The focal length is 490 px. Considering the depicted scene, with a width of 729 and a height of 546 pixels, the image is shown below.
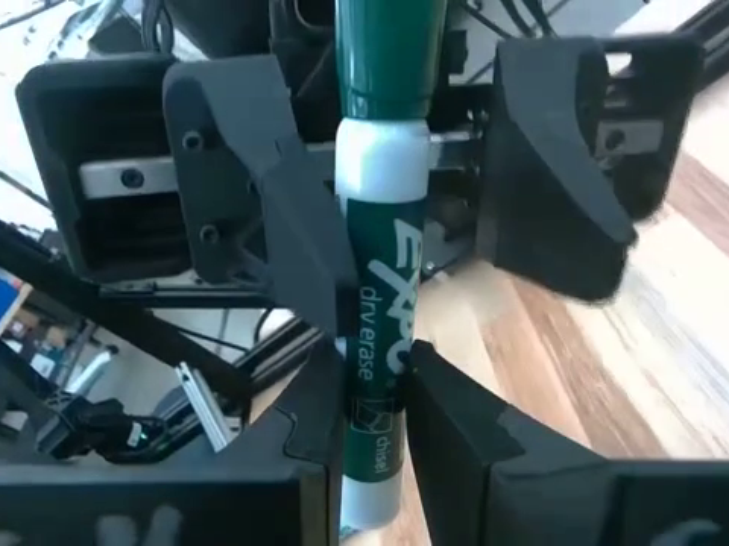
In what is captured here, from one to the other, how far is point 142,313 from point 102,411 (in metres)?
0.266

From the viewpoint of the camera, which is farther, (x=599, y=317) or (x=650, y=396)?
(x=599, y=317)

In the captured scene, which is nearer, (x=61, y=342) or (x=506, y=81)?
(x=506, y=81)

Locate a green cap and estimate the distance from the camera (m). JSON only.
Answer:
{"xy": [391, 61], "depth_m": 0.073}

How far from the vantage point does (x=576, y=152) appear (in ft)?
0.336

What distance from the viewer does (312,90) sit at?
142 mm

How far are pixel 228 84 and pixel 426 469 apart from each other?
9.3cm

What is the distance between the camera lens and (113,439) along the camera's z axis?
2.289ft

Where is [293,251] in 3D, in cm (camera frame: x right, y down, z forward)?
(-1.2, -0.4, 8.4)

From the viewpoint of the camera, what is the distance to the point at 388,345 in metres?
0.092

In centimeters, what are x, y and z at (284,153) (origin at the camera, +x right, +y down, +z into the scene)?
(-1.7, -2.5, 10.1)

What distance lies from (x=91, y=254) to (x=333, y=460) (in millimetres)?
111

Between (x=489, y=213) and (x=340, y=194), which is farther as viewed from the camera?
(x=489, y=213)

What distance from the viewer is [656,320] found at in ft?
1.132

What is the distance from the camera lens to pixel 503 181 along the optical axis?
12.1cm

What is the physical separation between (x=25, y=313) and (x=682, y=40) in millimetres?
4426

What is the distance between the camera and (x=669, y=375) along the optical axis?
319mm

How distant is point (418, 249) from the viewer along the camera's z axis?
8.8 centimetres
